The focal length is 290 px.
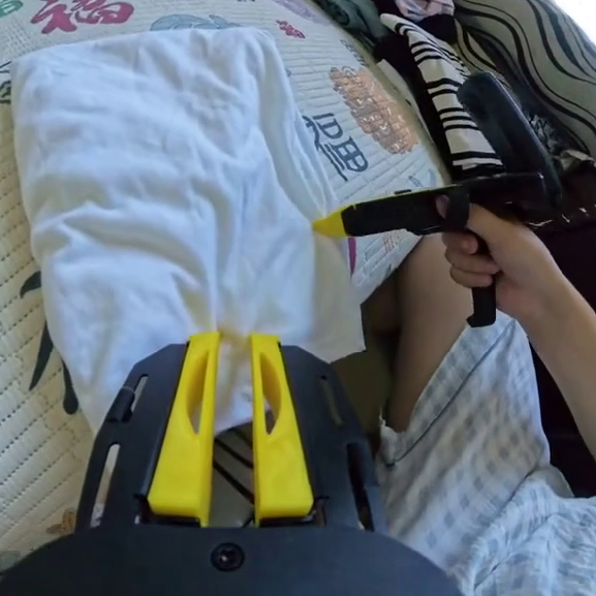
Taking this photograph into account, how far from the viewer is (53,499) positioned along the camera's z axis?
10.6 cm

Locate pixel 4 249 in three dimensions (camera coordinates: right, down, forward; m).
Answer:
(-0.175, -0.036, 0.116)

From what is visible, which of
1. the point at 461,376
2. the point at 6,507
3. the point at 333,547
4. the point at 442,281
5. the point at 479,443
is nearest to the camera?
the point at 333,547

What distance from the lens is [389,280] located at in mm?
415

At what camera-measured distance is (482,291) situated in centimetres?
22.2

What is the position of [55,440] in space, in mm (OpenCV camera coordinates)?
(-141, 83, 116)

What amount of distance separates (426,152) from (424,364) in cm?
35.9

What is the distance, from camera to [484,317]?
22.8 centimetres

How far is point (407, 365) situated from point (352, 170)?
9.47 inches

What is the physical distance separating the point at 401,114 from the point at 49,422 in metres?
0.614

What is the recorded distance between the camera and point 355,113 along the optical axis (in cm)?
35.4

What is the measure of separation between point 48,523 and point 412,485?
30.0 centimetres

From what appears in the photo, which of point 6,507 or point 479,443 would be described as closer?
point 6,507

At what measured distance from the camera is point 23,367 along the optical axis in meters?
0.114

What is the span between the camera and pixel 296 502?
5.7cm

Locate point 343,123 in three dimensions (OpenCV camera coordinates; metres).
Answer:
(0.065, -0.216, 0.331)

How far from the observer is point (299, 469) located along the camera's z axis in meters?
0.065

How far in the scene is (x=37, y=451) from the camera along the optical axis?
0.354 feet

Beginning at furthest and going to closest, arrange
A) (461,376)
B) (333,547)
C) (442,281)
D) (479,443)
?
1. (442,281)
2. (461,376)
3. (479,443)
4. (333,547)

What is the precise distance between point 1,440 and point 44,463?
31mm

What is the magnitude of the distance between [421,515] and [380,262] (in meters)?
0.255

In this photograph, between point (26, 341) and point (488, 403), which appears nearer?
point (26, 341)
